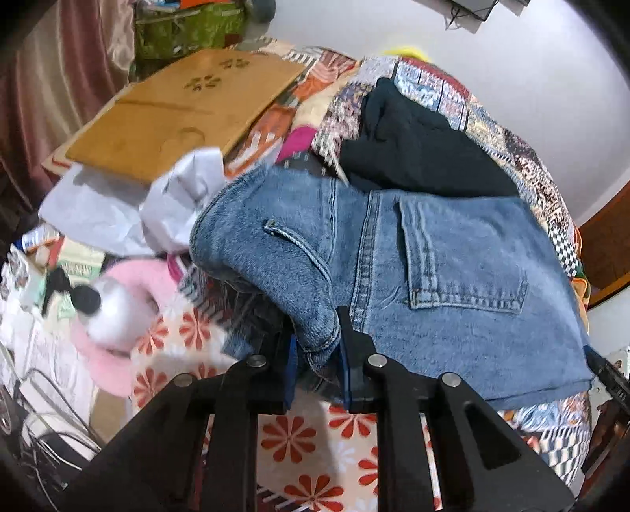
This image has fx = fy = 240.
I'd like the distance from the camera to the point at (269, 107). No need to be exact.
399 mm.
Which object has the greater depth, the point at (390, 320) or the point at (358, 367)?
The point at (390, 320).
How far away does the point at (348, 56) sit from the point where this was shot? No need to be exact.
631 mm.
distance from camera to the point at (397, 130)? No need to be exact.
287 mm.
Calculate the distance from the point at (390, 320) to the point at (138, 342). No need to be exact.
211 mm.
Camera distance of the point at (138, 342)? No need to be exact.
165 mm.
Estimate depth: the point at (236, 167). No need to be exact.
329 mm.
